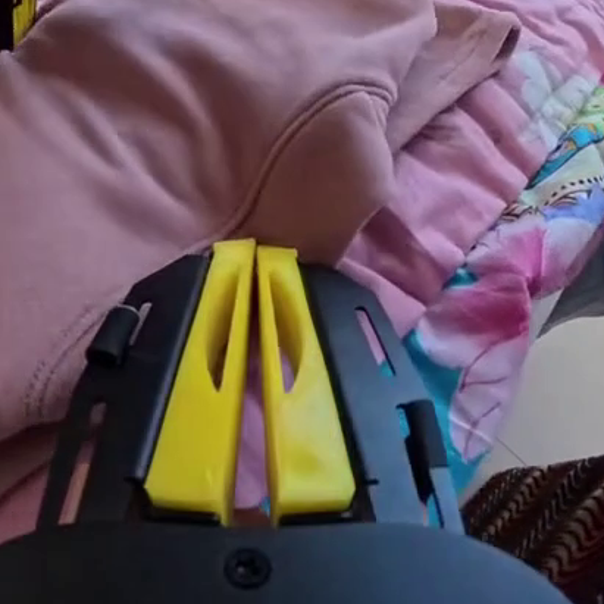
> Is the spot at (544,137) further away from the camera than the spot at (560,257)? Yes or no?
yes
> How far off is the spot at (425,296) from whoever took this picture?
16.1cm
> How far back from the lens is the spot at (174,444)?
7.0cm
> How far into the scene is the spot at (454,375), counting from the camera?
14.8cm
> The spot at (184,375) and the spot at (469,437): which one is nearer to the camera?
the spot at (184,375)
